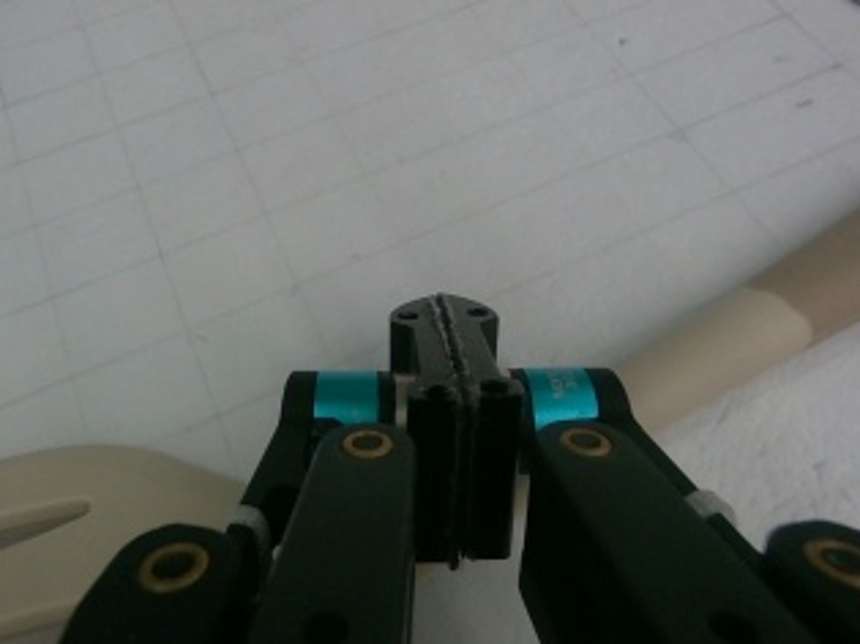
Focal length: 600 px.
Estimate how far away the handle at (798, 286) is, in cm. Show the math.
Actual size ≈ 1.7 cm
Opposite edges: (781, 259), (828, 333)
Size in the image = √((828 - 781)² + (333 - 259)²) = 88 px
Depth = focal length · actual size / size in the image = 600 · 1.7 / 88 = 11.6 cm
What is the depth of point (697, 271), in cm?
12.1
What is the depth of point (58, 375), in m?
0.116
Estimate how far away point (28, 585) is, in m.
0.085
